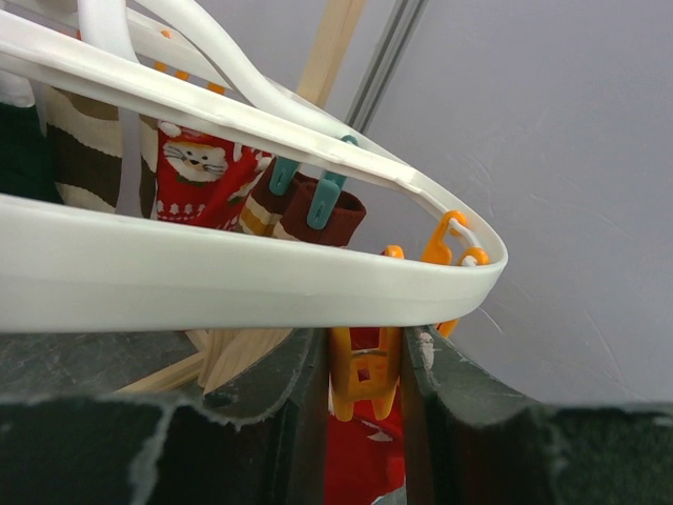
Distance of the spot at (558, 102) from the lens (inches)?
~20 in
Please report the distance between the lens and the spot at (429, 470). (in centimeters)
~7 cm
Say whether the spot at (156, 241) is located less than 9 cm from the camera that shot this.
Yes
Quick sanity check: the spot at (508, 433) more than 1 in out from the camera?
Yes
